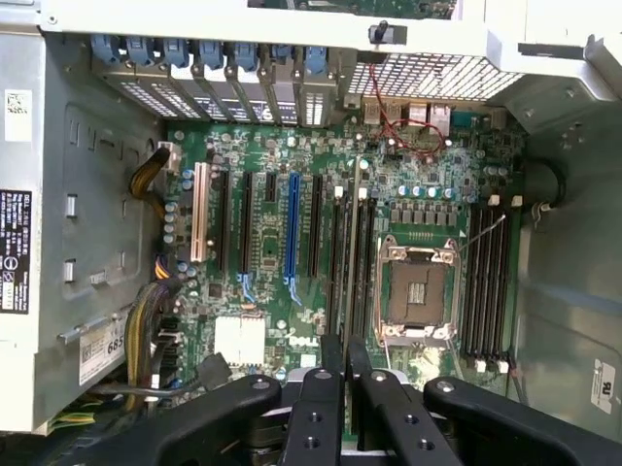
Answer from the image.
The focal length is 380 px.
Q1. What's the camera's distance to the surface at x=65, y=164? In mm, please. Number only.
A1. 213

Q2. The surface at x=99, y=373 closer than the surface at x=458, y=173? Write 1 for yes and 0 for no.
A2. 1

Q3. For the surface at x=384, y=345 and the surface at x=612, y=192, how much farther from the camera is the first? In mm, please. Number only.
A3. 95

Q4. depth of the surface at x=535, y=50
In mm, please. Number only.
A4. 207

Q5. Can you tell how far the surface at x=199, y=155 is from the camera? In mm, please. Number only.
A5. 338

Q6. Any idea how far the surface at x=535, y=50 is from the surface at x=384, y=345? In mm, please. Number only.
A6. 246

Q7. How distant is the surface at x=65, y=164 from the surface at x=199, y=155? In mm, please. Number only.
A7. 135

